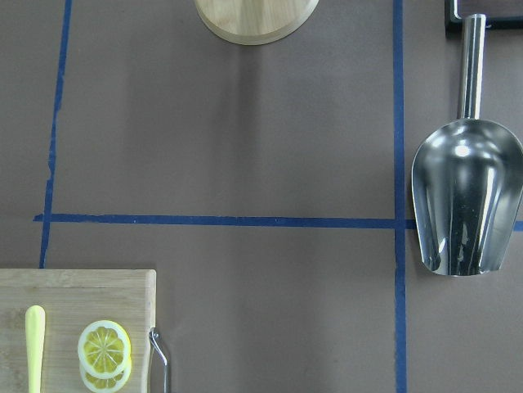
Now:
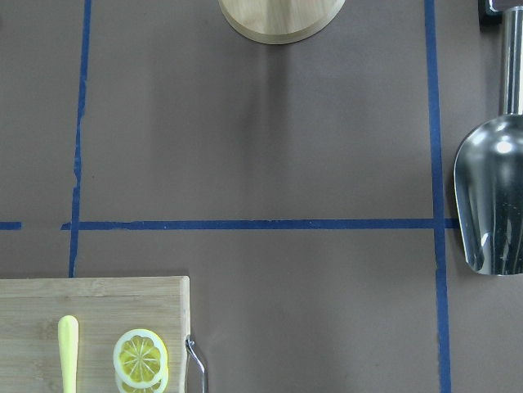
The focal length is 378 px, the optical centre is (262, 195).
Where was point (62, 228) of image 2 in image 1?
[34, 219]
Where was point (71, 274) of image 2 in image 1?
[41, 265]
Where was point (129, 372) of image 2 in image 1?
[93, 363]
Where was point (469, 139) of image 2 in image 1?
[428, 142]
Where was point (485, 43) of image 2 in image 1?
[451, 50]
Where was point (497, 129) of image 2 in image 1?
[455, 133]
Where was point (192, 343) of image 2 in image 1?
[156, 335]
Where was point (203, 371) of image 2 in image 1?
[165, 363]
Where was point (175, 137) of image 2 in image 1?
[147, 133]
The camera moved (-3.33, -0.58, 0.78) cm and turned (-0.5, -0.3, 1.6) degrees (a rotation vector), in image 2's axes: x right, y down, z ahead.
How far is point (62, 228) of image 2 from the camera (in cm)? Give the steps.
Same point in image 1: (34, 219)
Lens distortion: small
With the camera's turn undone = (34, 219) rotated by (0.5, 0.3, -1.6) degrees = (38, 222)
Shift in x = 38 - 62 = -24 px
Pixels from centre = 38 - 262 = -224 px
Depth = (focal length * move right - pixels from centre * move ahead) / shift = (378 * (-3.33) - (-224) * 0.78) / (-24) = (-1258.74 - (-174.72)) / (-24) = -1084.02 / (-24) = 45.2 cm
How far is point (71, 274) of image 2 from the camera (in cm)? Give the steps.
Same point in image 1: (41, 265)
Lens distortion: small
With the camera's turn undone = (41, 265) rotated by (0.5, 0.3, -1.6) degrees = (46, 267)
Shift in x = 46 - 71 = -25 px
Pixels from centre = 46 - 262 = -216 px
Depth = (focal length * move right - pixels from centre * move ahead) / shift = (378 * (-3.33) - (-216) * 0.78) / (-25) = (-1258.74 - (-168.48)) / (-25) = -1090.26 / (-25) = 43.6 cm
